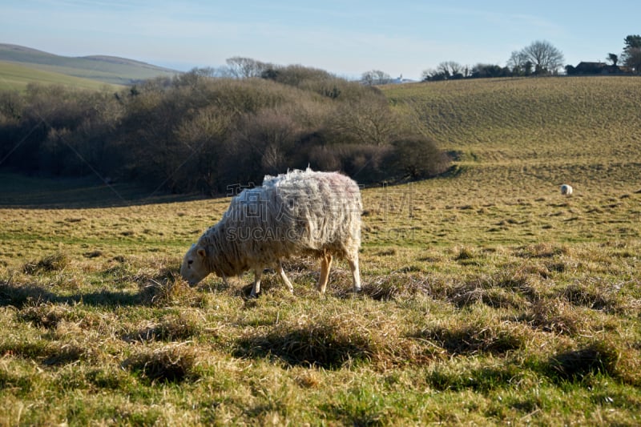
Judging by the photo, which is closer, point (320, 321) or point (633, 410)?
point (633, 410)

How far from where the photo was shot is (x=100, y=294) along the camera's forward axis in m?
8.10

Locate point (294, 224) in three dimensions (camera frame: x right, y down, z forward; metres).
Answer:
(-0.44, 0.19, 8.73)

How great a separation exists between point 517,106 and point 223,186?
43.9 metres

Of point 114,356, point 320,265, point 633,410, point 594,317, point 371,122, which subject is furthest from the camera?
point 371,122

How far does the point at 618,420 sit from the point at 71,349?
506 cm

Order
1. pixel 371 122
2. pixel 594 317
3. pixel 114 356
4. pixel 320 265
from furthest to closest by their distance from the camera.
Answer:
pixel 371 122 > pixel 320 265 > pixel 594 317 > pixel 114 356

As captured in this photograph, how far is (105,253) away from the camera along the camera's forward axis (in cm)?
1795

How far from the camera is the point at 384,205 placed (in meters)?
29.7

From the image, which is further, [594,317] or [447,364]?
[594,317]

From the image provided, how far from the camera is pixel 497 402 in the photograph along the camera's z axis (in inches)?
173

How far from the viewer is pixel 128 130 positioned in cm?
6162

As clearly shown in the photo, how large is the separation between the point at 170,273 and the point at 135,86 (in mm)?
77404

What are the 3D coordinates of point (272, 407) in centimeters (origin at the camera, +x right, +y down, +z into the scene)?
(-39, 157, 416)

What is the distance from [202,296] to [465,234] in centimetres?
1352

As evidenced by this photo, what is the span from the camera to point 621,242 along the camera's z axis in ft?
45.2

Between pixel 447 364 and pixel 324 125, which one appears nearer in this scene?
pixel 447 364

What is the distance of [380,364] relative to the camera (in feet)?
17.2

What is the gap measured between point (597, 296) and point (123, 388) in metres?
6.52

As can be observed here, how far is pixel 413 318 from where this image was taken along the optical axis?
6562mm

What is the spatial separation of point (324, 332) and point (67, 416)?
2603mm

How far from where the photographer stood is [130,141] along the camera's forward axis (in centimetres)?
5925

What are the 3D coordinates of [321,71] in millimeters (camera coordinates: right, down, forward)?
(177, -20920, 75562)
